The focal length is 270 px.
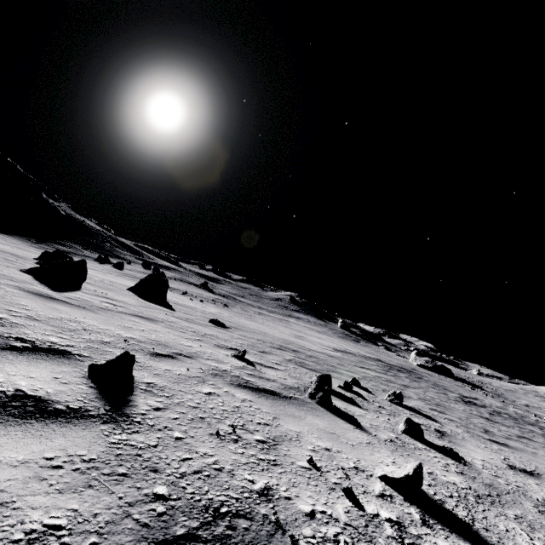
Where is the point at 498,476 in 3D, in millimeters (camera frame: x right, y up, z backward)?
(2611, -2355, -3146)

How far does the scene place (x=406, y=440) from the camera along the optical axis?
11.0 feet

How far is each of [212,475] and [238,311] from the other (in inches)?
1038

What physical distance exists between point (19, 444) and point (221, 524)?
0.92m

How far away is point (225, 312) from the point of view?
21.9 metres

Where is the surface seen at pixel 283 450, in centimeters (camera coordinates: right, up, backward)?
(8, -128, -196)

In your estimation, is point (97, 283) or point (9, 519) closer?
point (9, 519)

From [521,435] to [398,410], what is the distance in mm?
7489

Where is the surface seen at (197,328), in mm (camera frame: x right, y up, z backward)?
(-2099, -1554, -7590)

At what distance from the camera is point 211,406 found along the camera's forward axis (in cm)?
232

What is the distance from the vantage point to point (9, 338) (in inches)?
91.1

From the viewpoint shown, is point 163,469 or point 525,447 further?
point 525,447

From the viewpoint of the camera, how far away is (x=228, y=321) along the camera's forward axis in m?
15.1

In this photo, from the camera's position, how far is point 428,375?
29.0 meters

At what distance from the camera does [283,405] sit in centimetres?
304

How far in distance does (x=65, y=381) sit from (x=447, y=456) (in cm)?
404

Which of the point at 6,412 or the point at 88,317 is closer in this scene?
the point at 6,412

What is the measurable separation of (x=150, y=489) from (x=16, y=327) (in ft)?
8.17

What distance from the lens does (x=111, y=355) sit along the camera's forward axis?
2.77 metres

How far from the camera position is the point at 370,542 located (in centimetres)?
129

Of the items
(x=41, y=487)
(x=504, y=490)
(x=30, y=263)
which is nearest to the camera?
(x=41, y=487)

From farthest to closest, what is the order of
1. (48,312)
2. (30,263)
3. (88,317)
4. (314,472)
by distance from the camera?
(30,263) → (88,317) → (48,312) → (314,472)

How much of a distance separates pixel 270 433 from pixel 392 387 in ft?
31.6
